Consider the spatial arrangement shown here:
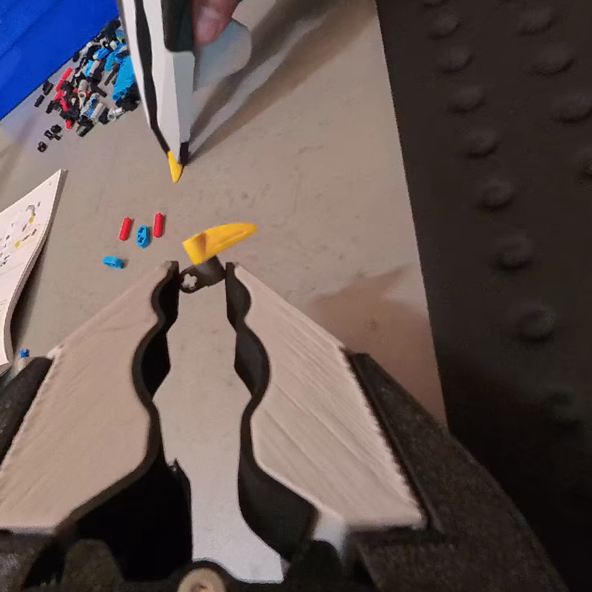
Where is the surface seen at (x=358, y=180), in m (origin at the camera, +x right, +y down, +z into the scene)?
(0.023, -0.049, 0.201)

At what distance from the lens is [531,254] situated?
13.3 centimetres

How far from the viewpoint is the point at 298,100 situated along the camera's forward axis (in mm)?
247

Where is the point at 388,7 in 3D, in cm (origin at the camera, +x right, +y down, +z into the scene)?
(3.7, -12.9, 21.5)

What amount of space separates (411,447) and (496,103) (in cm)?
12.8

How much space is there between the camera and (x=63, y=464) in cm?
6.4

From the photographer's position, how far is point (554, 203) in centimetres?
13.7

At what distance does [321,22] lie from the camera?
0.888ft

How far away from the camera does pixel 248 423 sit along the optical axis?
79 mm

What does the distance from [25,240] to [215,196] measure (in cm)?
19.9

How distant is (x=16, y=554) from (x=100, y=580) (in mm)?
12

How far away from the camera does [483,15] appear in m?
0.182

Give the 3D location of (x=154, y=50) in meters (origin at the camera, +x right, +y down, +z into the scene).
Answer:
(-0.077, -0.130, 0.227)

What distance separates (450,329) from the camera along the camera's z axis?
13.5cm

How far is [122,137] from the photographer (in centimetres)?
33.4
